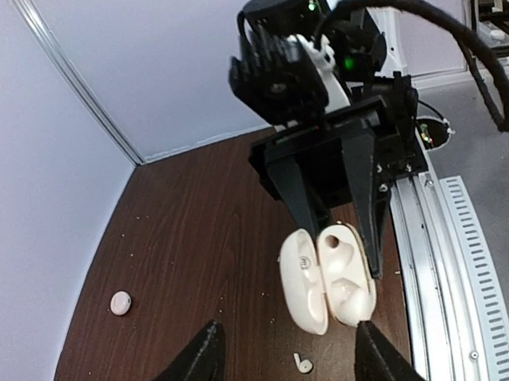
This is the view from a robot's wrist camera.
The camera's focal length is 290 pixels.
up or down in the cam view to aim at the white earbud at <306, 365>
down
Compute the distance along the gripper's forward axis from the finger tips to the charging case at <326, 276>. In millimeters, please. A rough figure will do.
~46 millimeters
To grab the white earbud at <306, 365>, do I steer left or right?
right
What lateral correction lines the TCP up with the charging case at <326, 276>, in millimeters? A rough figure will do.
right 18 millimeters
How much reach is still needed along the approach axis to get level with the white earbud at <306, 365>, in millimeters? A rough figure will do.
~138 millimeters
